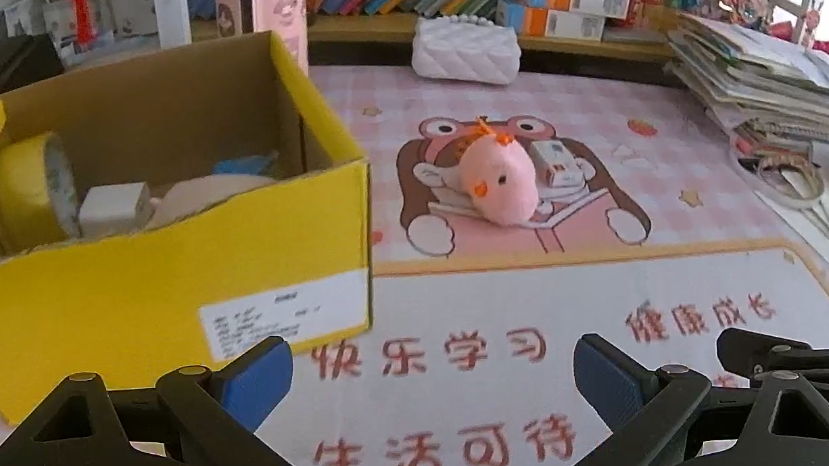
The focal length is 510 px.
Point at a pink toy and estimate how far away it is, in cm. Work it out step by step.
Pixel: (498, 176)
Endpoints: (461, 157), (538, 195)
Apparent size = sqrt((538 - 461)^2 + (195 - 157)^2) = 86 px
Physical size: about 6.5 cm
Depth = focal length * physical size / apparent size = 510 * 6.5 / 86 = 38.5 cm
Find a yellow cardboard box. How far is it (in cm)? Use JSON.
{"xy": [134, 308], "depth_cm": 19.6}
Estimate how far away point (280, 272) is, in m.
0.23
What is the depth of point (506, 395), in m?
0.27
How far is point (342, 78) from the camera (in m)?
0.58
